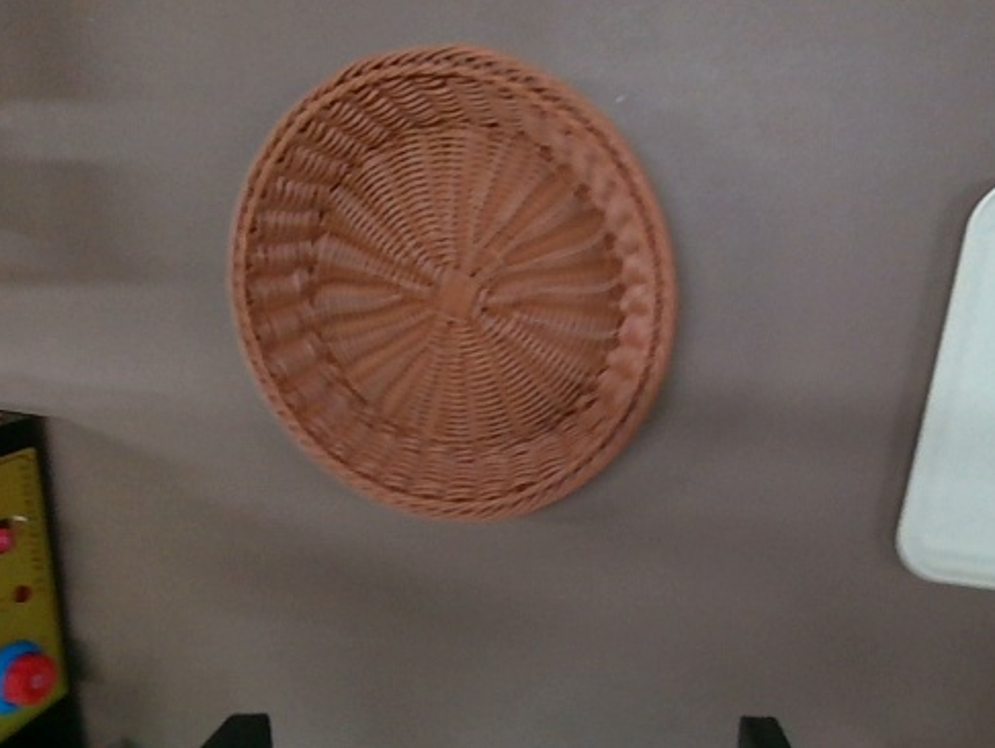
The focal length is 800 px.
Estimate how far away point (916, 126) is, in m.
0.48
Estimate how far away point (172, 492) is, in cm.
64.0
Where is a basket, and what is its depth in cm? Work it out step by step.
Pixel: (453, 263)
Endpoints: (453, 48), (453, 517)
Size in pixels = 517 - 48 = 469 px
Actual size ≈ 28.8 cm
Depth = focal length × actual size / size in pixels = 800 × 28.8 / 469 = 49.1 cm
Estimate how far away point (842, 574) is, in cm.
56.8
